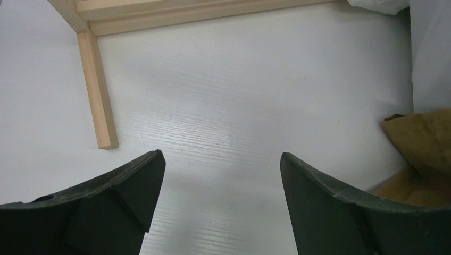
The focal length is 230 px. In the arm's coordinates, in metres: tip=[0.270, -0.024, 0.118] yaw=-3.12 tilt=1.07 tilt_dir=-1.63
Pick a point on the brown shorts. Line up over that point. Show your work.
Brown shorts: pixel (423, 138)
Going straight down, the gripper lands at: (210, 162)
Error right in the picture ≈ 0.238 m
Error up in the picture ≈ 0.028 m
Picture right, in the arm's axes = (cos(yaw), sin(yaw)) = (cos(-3.12), sin(-3.12)) = (-1.000, -0.022)
Picture up, in the arm's axes = (-sin(yaw), cos(yaw)) = (0.022, -1.000)
Move = error right × picture right + error up × picture up = 0.238 × (-1.000, -0.022) + 0.028 × (0.022, -1.000) = (-0.237, -0.033) m
New position = tip + move = (0.270, -0.024) + (-0.237, -0.033) = (0.033, -0.057) m
Length of the move = √((-0.237)² + (-0.033)²) = 0.239 m
Lined up before the move (within 0.02 m)? 0.239 ≥ 0.02, so no
